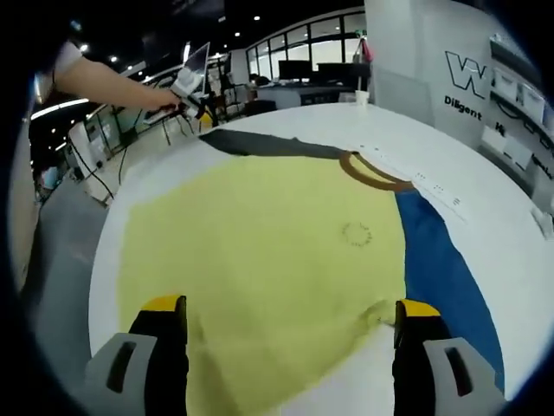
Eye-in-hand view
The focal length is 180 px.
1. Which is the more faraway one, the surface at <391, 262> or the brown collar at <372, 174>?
The brown collar at <372, 174>.
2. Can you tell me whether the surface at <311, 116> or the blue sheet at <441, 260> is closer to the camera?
The blue sheet at <441, 260>.
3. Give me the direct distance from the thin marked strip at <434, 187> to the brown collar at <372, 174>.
12.5 cm.
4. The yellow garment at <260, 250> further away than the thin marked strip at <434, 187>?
No.
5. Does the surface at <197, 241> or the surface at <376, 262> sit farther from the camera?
The surface at <197, 241>.
